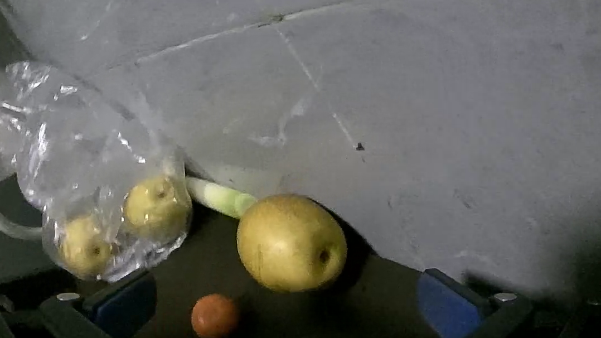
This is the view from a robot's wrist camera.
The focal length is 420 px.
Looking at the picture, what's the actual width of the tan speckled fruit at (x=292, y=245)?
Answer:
5.6cm
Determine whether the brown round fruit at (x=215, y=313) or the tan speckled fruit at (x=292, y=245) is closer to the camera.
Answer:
the tan speckled fruit
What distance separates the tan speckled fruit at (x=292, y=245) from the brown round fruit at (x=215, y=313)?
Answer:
6.9cm
